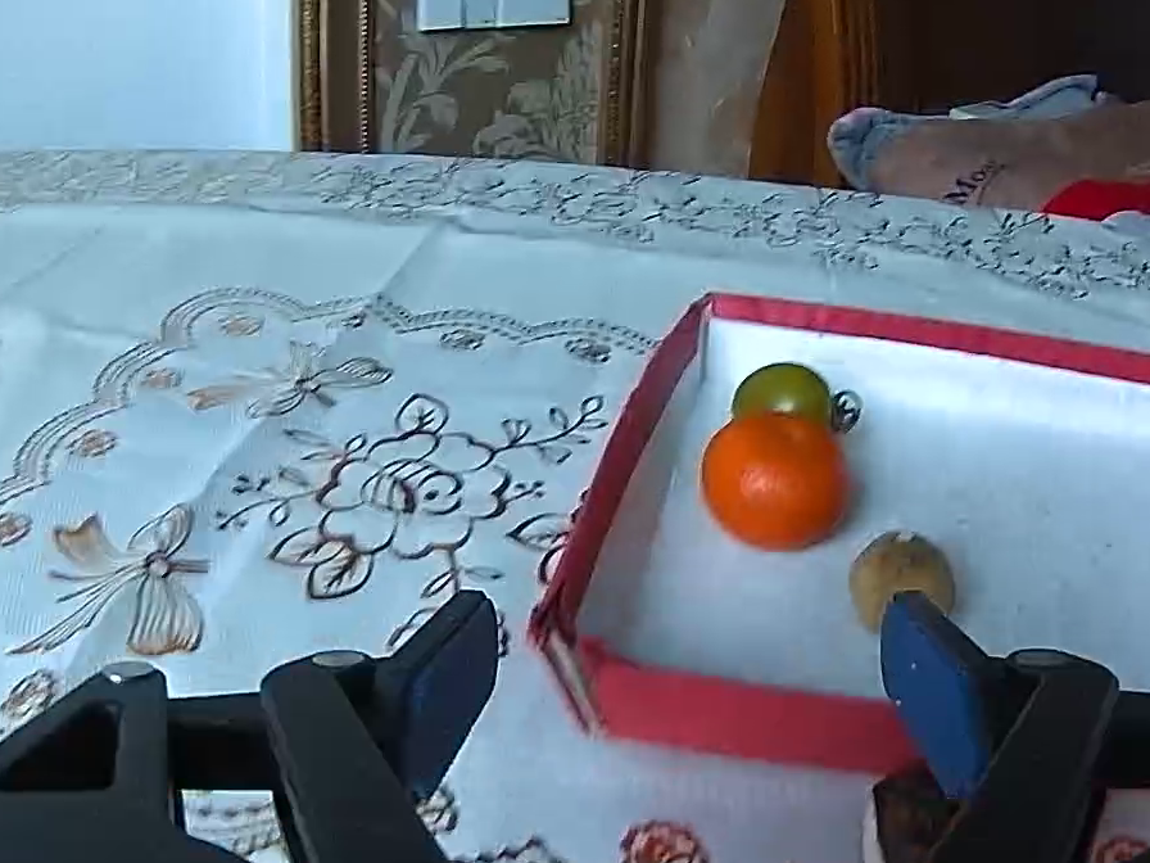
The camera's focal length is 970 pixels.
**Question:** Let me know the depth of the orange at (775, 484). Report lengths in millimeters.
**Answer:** 265mm

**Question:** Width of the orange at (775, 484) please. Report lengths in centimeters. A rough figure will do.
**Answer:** 4cm

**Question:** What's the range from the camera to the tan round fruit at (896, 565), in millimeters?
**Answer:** 239mm

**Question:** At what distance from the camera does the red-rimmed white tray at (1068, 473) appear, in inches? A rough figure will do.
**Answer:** 13in

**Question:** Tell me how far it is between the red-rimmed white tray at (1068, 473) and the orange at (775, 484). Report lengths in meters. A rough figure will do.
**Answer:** 0.13m

